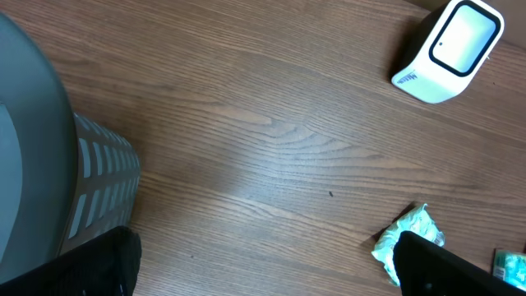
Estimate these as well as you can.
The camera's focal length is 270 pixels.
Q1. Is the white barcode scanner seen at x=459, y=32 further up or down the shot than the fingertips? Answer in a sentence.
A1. In the shot, the white barcode scanner seen at x=459, y=32 appears further up.

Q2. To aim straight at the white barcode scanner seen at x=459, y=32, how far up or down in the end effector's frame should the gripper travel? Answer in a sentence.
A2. The up/down move of the end effector in its own frame that lines it up with the white barcode scanner is 6 centimeters up.

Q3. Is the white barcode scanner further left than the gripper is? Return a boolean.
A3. false

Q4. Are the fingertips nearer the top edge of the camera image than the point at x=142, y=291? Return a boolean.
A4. True.

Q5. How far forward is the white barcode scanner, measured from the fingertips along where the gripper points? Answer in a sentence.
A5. Depth-wise, along the approach, the white barcode scanner lies in front of the fingers by 32 centimeters.

